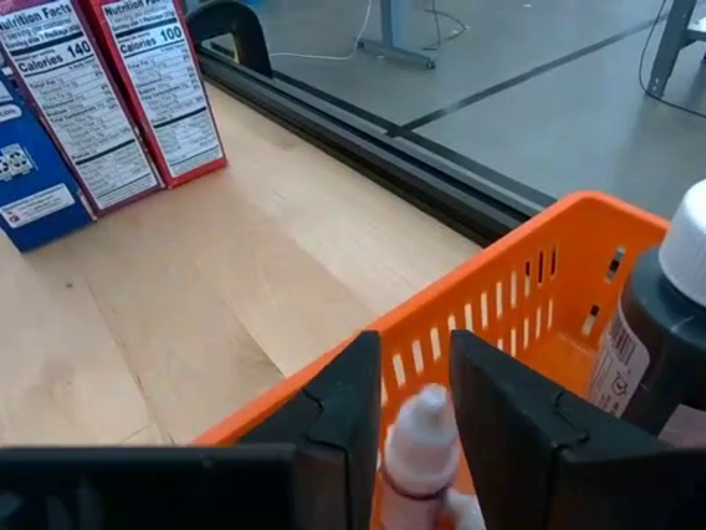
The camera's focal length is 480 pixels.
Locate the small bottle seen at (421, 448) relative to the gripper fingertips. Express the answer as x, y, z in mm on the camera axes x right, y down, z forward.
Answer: 1, 20, -7
